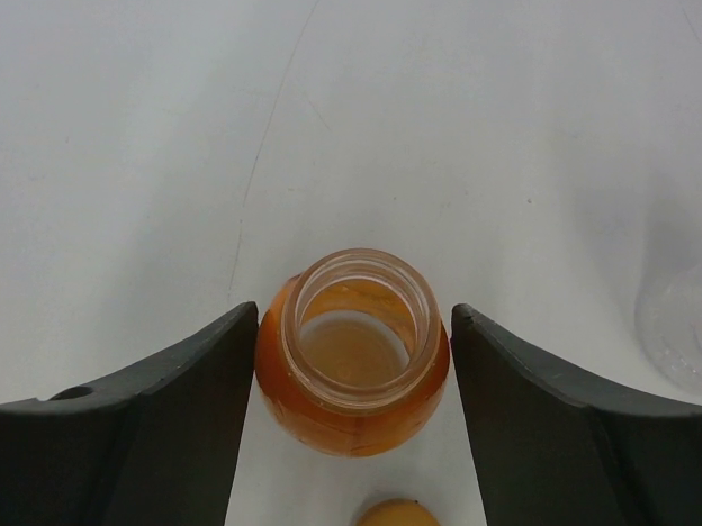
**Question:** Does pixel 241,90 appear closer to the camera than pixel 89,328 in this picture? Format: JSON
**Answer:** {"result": false}

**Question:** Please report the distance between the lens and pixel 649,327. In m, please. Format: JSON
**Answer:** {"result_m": 0.226}

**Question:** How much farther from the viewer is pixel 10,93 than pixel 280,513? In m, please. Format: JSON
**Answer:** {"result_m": 0.077}

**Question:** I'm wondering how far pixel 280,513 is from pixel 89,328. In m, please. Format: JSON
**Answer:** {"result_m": 0.127}

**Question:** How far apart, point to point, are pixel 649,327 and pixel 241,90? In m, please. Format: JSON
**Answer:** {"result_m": 0.270}

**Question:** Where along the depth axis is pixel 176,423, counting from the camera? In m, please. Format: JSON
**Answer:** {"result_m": 0.084}

